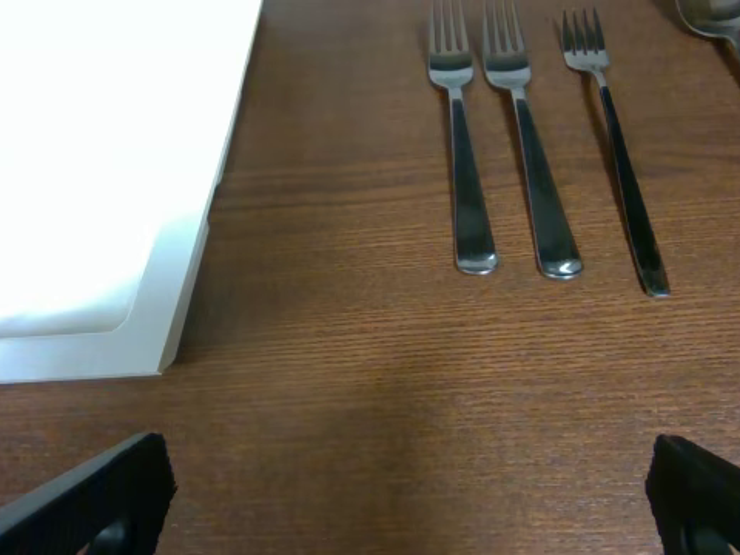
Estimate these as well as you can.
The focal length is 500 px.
> Which of the spot at (117, 332) and the spot at (33, 99) is at the greater distance from the camera?
spot at (33, 99)
> i need the depth for the spot at (495, 170)
Use cm. Just the number.
25.0
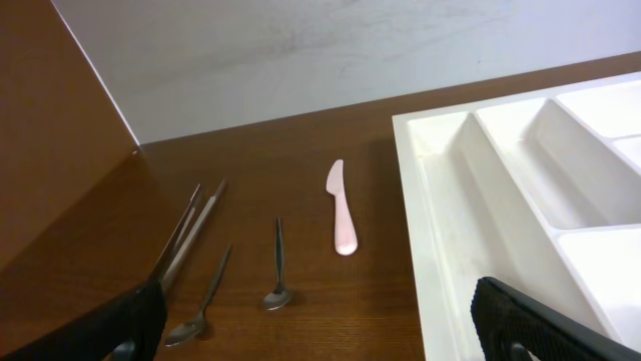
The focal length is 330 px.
> Which of the spot at (273, 337) and the spot at (272, 62) is at the greater distance from the camera?
spot at (272, 62)
> i need the depth for the spot at (75, 52)
Use cm. Just the number.
58.8
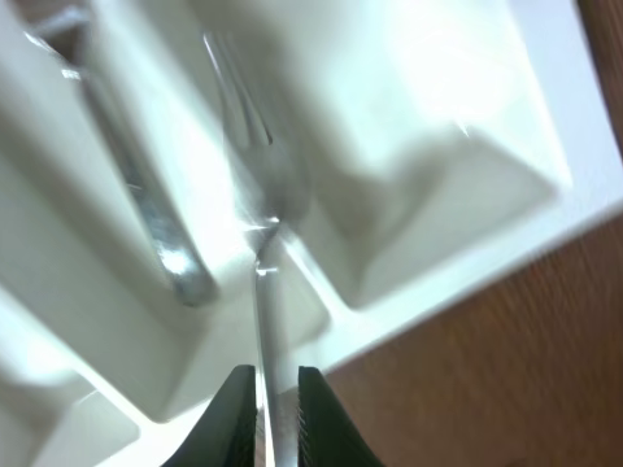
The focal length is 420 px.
> Which of the spot at (139, 310) and the spot at (525, 125) is at the greater distance from the camera?
spot at (139, 310)
> i need the depth for the spot at (164, 235)
Use cm. Just the number.
19.7
